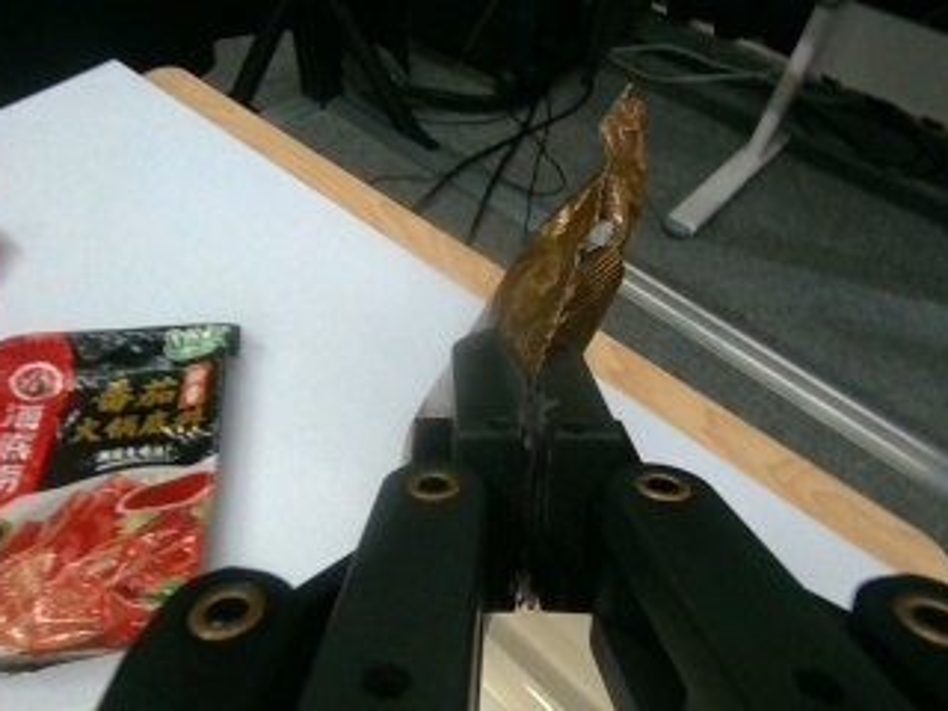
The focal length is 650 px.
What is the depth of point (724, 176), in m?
1.53
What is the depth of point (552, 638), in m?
0.28
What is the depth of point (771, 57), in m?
1.89
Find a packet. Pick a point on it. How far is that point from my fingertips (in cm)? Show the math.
Where the fingertips would meet: at (496, 392), depth ≈ 11.2 cm
Packet: at (60, 546), depth ≈ 31.9 cm
Forward = object depth − fingertip depth = 31.9 − 11.2 = 20.7 cm
Right of the fingertips ≈ -20.1 cm
Down from the fingertips ≈ 8.9 cm
Straight-line distance = √(forward² + right² + down²) = √(20.7² + (-20.1)² + 8.9²) = 30.2 cm
